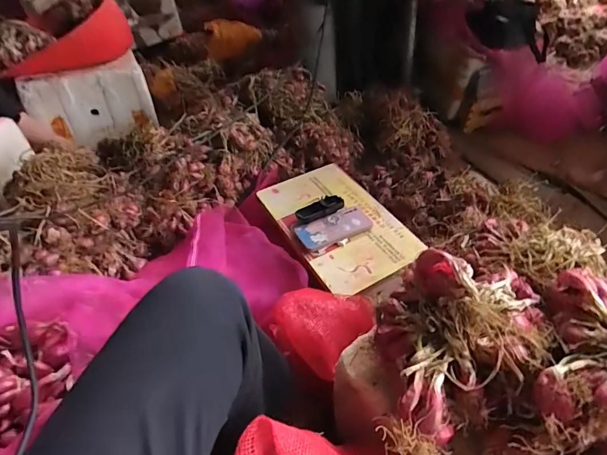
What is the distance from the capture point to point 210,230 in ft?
2.995

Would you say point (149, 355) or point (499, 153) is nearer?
point (149, 355)

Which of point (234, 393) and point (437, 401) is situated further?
point (234, 393)

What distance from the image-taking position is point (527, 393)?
41.7 cm

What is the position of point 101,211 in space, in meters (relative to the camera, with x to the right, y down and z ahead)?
(-0.440, -0.036, 0.924)

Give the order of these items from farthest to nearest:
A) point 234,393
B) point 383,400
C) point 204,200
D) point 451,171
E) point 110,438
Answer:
point 451,171, point 204,200, point 383,400, point 234,393, point 110,438

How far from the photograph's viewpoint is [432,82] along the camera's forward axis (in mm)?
1407

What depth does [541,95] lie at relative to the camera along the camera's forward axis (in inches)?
56.77

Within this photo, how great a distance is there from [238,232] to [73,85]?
2.851ft

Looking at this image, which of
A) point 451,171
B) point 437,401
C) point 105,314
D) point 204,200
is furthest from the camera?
point 451,171

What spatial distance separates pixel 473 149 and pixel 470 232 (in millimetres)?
1014

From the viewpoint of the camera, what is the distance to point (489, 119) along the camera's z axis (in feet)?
4.815

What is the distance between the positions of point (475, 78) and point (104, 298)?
1378mm

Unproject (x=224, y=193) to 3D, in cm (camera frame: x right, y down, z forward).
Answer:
(-19.6, -8.4, 103.4)

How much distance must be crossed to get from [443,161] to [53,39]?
4.270 ft

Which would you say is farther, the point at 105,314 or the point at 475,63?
the point at 475,63

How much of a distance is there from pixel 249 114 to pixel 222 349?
0.773 metres

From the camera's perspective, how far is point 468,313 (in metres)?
0.424

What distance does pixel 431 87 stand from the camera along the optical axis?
4.589 feet

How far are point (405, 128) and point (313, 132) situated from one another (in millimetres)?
308

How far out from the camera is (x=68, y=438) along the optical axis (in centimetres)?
35.3

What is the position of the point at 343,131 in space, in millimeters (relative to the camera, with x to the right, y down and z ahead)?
(126, -297, 1247)

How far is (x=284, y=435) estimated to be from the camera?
40.5cm
